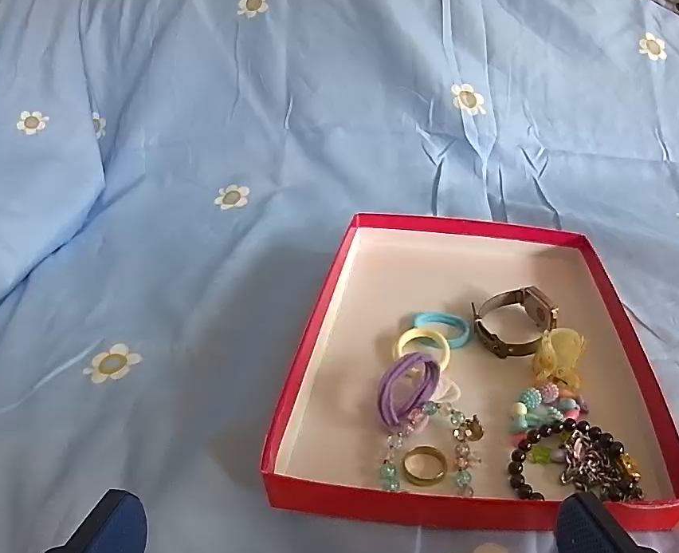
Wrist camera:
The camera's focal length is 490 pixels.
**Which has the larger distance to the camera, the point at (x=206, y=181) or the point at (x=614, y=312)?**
The point at (x=206, y=181).

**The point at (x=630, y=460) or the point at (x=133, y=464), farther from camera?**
The point at (x=133, y=464).

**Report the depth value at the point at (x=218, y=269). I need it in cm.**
About 48.1 cm.

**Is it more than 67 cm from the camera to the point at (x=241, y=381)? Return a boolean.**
False

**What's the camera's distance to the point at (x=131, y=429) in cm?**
About 29.9 cm.

